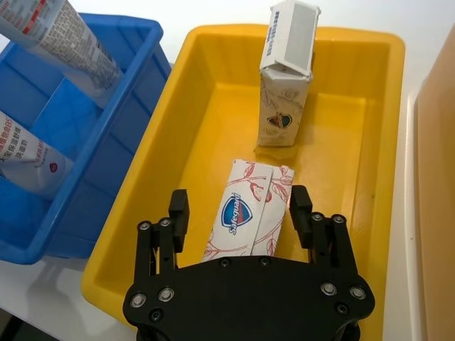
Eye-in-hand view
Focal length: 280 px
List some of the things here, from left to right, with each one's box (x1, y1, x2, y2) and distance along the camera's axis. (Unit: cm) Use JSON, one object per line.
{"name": "blue plastic bin", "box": [0, 14, 171, 264], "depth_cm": 24.2}
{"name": "white bottle", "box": [0, 112, 73, 199], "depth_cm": 22.9}
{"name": "white bottle", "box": [0, 0, 123, 108], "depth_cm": 23.2}
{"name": "yellow plastic bin", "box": [82, 25, 405, 341], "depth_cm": 30.0}

